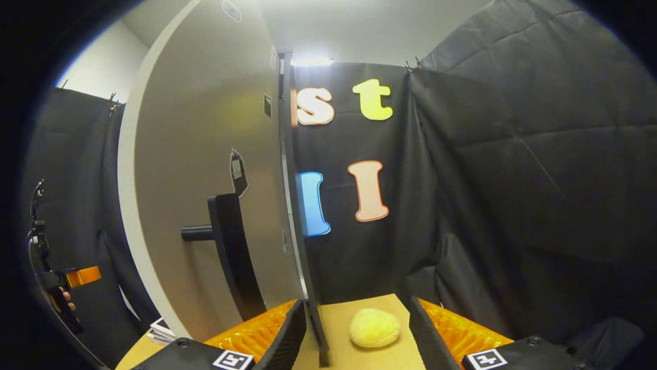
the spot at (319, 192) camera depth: 35.6 inches
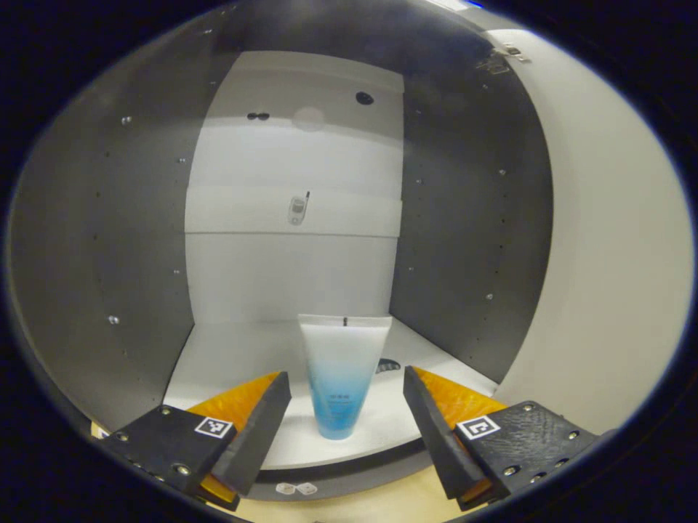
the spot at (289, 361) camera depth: 11.8 inches
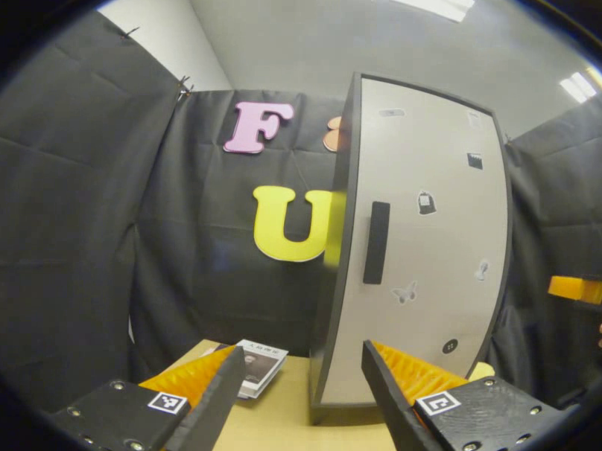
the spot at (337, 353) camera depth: 16.2 inches
